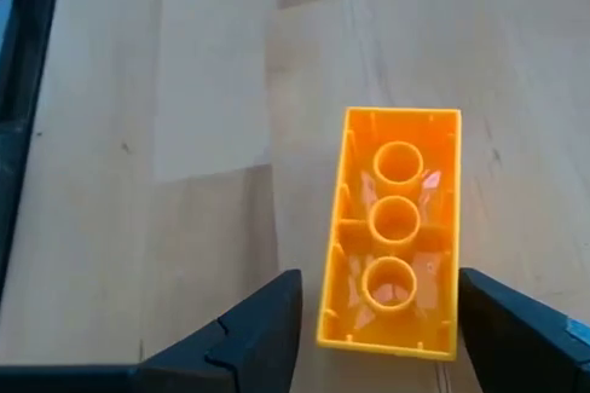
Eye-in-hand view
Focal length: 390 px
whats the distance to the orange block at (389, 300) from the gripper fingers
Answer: 1.2 centimetres.
